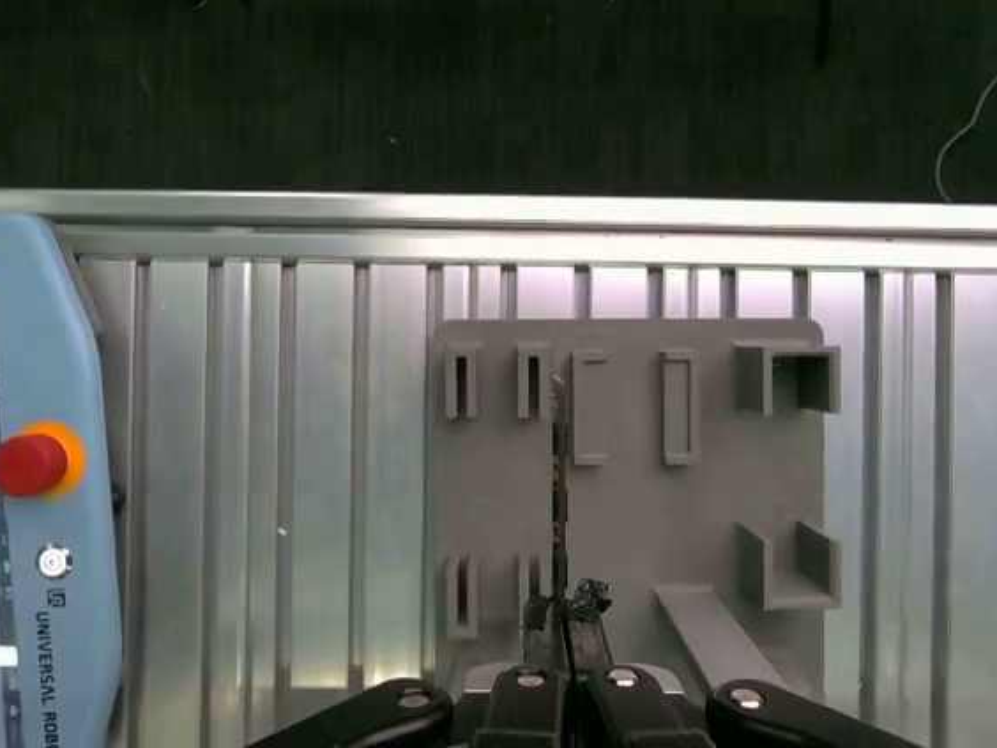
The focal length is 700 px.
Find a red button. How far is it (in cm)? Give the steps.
Pixel: (32, 462)
Opposite edges: (29, 435), (29, 496)
Span in the image = 496 - 435 = 61 px
True span: about 2.8 cm
Depth = focal length * true span / span in the image = 700 * 2.8 / 61 = 32.1 cm
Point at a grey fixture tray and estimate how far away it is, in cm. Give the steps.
Pixel: (660, 503)
Opposite edges: (432, 506), (821, 506)
Span in the image = 821 - 432 = 389 px
True span: about 20.6 cm
Depth = focal length * true span / span in the image = 700 * 20.6 / 389 = 37.1 cm
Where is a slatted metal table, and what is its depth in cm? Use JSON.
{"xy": [308, 432], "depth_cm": 37.4}
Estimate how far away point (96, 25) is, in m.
1.176
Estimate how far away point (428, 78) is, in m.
1.170
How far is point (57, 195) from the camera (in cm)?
37.1
